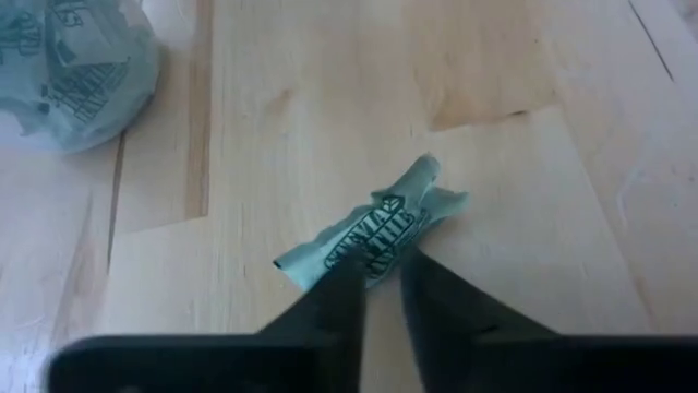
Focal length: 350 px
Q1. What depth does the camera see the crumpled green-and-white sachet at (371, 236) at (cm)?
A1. 10.0 centimeters.

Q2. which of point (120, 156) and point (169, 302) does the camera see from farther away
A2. Point (120, 156).

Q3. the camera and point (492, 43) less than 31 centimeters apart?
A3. Yep.

